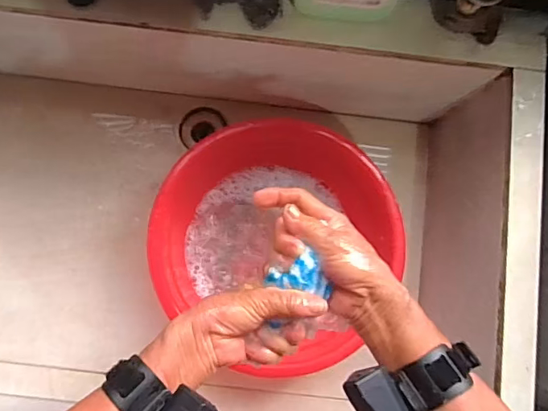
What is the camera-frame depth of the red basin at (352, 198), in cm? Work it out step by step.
Edge pixels: (145, 248), (406, 248)
Physical size across the view ≈ 33.8 cm
Apparent size = 406 − 145 = 261 px
Focal length ≈ 490 px
Distance = focal length × physical size / apparent size = 490 × 33.8 / 261 = 63.5 cm
